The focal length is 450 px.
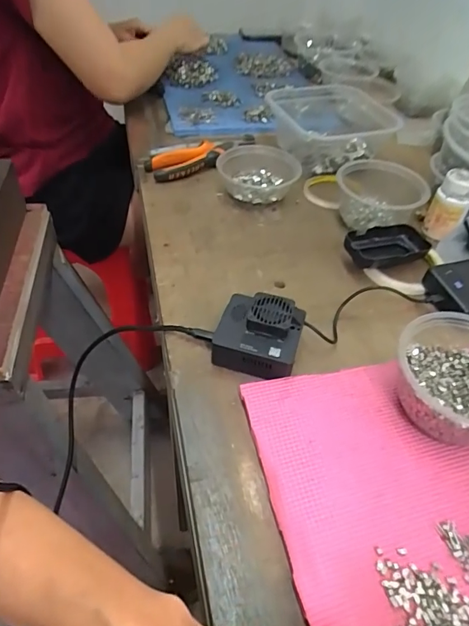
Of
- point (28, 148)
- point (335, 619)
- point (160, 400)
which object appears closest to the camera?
point (335, 619)

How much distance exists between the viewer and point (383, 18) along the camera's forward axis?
110.3 centimetres

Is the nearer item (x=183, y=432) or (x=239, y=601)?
(x=239, y=601)

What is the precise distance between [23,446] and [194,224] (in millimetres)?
351

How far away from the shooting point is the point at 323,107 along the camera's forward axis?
762 mm

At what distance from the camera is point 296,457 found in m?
0.359

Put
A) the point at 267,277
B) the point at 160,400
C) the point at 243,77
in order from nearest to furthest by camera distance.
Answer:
the point at 267,277, the point at 243,77, the point at 160,400

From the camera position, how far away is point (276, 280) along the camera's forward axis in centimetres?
51.6

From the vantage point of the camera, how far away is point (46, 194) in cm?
78.8

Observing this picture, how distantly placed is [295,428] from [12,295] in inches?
14.17

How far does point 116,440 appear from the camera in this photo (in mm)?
1132

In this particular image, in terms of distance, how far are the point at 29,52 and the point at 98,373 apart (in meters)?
0.608

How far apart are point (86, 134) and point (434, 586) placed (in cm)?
80.0

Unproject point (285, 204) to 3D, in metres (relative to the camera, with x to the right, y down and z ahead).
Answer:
(0.070, -0.149, 0.611)

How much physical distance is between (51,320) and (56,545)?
0.565m

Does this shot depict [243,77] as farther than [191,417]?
Yes

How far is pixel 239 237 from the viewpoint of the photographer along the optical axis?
56.6 cm

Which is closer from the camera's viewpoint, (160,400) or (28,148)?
(28,148)

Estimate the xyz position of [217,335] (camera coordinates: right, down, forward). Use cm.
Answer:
(-1.6, 2.2, 42.3)

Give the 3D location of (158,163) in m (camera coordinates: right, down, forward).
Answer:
(-0.112, -0.219, 0.651)

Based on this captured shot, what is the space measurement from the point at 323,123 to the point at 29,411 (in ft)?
2.148

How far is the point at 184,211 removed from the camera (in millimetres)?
595

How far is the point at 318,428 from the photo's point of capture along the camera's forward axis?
14.84 inches
